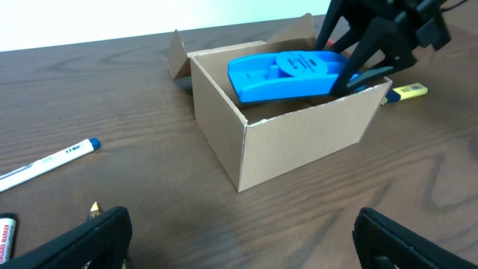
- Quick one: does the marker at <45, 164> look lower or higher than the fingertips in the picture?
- Higher
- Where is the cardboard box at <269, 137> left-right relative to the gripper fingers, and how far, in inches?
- Right: 1.1 in
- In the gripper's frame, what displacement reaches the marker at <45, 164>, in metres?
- Left: 0.215 m / down: 0.074 m / forward: 0.152 m
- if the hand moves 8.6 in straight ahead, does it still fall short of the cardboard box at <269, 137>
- No
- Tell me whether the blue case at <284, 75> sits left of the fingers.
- No
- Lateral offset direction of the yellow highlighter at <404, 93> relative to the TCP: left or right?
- Right
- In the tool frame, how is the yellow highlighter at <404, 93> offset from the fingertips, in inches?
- Right: 11.1 in / down: 1.8 in / forward: 13.2 in
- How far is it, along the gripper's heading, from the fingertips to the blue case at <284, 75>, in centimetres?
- 16.3 cm
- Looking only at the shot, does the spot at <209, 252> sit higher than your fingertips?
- No
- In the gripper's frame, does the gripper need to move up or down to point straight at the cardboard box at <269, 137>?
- Down
